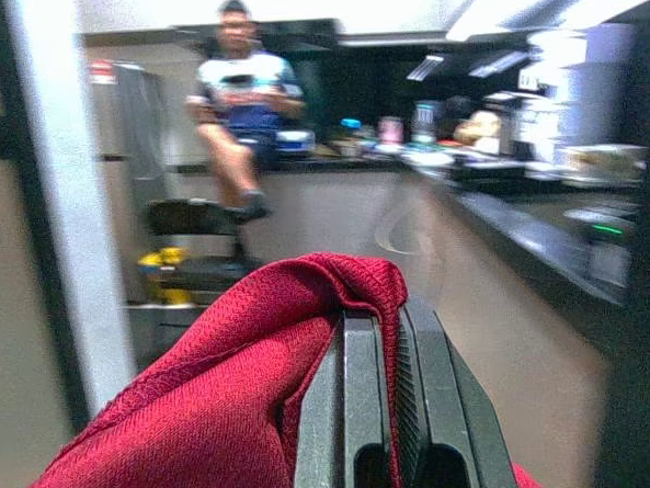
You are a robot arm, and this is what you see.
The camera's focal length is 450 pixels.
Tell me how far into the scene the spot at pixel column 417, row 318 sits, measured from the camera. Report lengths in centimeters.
Around 8.8 cm.

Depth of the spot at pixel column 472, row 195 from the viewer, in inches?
Around 39.3 in.

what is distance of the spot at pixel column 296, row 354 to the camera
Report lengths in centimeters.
Around 9.3 cm.

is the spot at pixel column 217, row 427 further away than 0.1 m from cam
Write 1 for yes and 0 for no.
0

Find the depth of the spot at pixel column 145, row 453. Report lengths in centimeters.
Around 7.9 cm.

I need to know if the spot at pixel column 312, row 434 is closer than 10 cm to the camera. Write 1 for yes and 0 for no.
1

